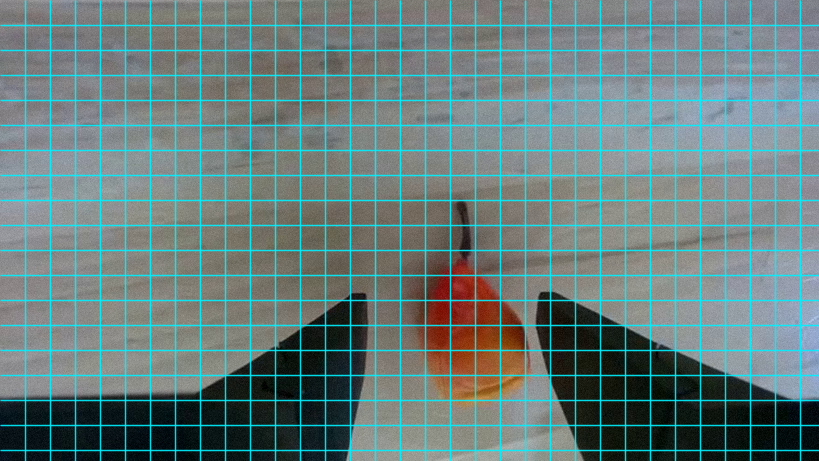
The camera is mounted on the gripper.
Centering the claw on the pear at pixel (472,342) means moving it 0.006 meters right and 0.010 meters down.
